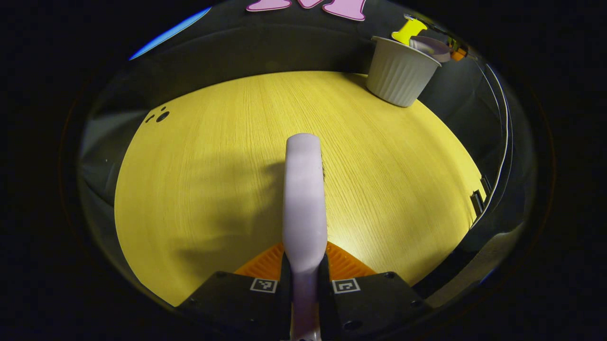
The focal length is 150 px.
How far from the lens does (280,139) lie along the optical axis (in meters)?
0.226

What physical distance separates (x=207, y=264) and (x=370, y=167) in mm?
283

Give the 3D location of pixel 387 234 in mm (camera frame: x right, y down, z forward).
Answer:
(118, 96, 171)

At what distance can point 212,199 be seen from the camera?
175mm

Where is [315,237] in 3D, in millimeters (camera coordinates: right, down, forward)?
(8, 46, 88)

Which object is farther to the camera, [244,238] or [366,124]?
[366,124]

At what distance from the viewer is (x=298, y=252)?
0.277 ft

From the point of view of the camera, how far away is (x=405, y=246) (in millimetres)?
162

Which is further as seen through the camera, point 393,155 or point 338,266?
point 393,155

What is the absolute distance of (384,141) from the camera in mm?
249

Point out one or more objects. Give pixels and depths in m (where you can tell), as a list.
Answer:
- broom (304, 189)
- desk (199, 166): 0.193 m

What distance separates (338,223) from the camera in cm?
17.6

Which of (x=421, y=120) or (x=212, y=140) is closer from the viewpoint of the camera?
(x=212, y=140)

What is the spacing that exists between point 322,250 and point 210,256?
0.154 meters

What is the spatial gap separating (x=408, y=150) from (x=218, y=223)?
0.348 meters

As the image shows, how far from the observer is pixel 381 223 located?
0.585 ft

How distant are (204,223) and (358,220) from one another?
202mm

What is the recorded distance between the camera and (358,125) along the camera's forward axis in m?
0.262
